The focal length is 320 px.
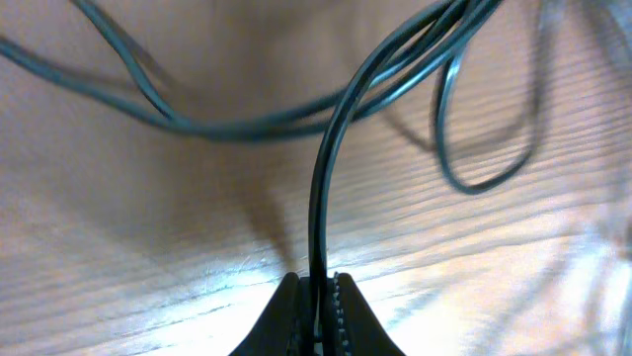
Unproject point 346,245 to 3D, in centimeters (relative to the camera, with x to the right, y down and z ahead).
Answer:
(1.3, 3.2, 15.3)

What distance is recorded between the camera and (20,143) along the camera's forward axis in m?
0.13

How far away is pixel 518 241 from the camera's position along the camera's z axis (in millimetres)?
172

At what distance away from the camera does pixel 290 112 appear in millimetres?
148

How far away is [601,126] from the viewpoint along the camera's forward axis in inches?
7.24

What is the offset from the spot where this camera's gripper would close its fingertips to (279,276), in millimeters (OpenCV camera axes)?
(-17, 11, 52)

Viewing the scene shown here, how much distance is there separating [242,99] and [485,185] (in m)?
0.13

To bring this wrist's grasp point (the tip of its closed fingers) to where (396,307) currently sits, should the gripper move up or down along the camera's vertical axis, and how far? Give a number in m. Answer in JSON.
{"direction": "down", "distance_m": 0.030}

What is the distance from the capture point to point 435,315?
0.533 ft

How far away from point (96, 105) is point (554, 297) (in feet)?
0.81

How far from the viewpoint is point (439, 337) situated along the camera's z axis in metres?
0.16

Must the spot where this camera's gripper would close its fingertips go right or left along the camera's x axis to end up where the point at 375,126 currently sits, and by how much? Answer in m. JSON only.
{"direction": "right", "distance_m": 0.029}

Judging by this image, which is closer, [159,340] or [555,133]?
[159,340]

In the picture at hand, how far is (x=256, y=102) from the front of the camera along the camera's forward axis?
14.5 centimetres

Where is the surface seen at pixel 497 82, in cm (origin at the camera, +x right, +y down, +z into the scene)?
(9.5, -5.1, 17.0)

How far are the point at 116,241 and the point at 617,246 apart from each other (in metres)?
0.27

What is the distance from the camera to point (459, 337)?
16.5 cm

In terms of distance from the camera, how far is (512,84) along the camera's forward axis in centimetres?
17.2

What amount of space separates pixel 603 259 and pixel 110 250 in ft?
0.84

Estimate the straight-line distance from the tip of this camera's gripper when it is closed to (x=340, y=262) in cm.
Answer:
5.9

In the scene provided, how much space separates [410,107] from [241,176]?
3.49 inches

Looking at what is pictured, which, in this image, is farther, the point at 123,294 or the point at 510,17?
the point at 510,17

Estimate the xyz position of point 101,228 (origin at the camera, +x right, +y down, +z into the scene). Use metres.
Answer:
(-0.090, 0.021, 0.132)

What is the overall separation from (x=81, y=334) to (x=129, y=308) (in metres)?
0.02

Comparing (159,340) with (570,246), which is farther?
(570,246)
